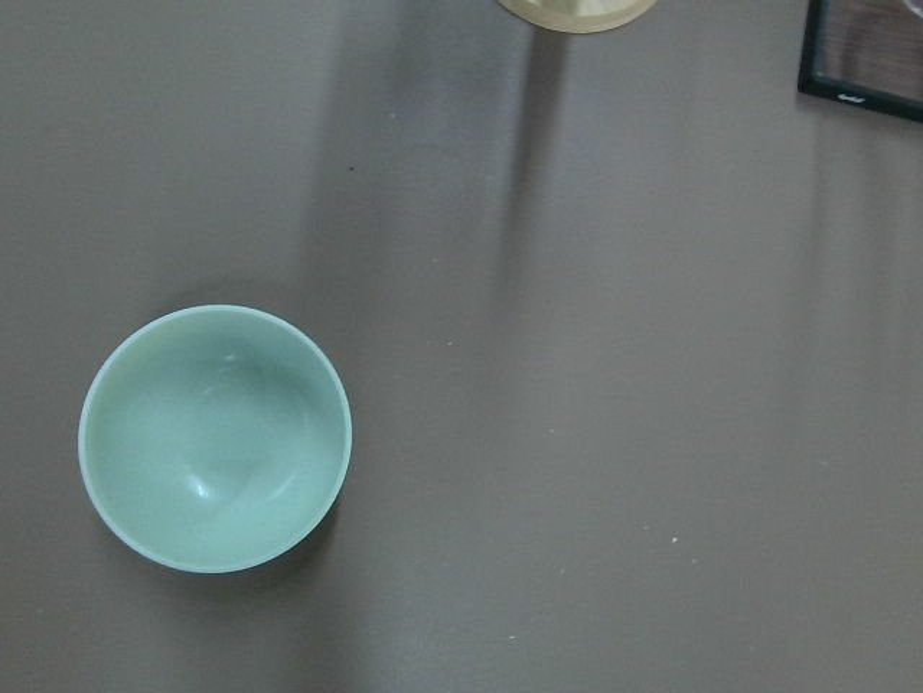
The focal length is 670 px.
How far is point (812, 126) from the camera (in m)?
0.45
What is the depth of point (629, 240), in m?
0.43
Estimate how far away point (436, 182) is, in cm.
42.0
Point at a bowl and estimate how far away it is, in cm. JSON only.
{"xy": [217, 433], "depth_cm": 38.6}
